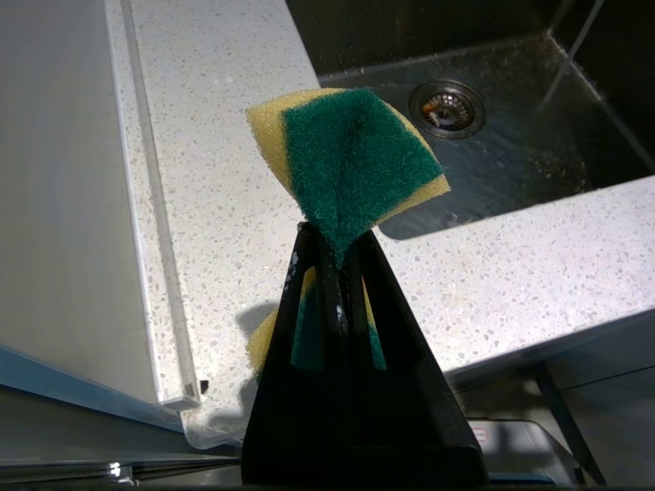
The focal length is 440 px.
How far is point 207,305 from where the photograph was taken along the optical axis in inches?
12.11

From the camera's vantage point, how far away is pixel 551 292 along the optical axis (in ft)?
1.07

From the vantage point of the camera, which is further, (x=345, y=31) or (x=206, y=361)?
(x=345, y=31)

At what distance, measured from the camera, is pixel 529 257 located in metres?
0.34

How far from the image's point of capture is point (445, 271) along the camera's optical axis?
12.80 inches

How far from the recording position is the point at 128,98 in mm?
336

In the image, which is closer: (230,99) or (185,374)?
(185,374)

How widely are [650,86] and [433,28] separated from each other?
293 mm

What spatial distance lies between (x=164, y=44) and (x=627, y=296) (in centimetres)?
44.0

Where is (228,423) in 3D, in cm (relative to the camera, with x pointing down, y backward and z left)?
(11.3, -27.6, 6.3)

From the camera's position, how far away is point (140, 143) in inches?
12.45

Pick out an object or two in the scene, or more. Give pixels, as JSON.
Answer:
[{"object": "green-and-yellow sponge", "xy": [346, 157]}]

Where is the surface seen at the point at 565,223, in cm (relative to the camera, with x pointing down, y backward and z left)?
(-1.7, -35.3, -18.1)

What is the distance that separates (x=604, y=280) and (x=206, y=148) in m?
0.32

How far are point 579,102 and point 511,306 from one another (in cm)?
50.3

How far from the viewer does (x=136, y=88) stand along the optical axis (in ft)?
1.15

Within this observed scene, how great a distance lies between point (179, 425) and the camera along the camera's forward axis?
280 millimetres

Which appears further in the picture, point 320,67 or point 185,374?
point 320,67
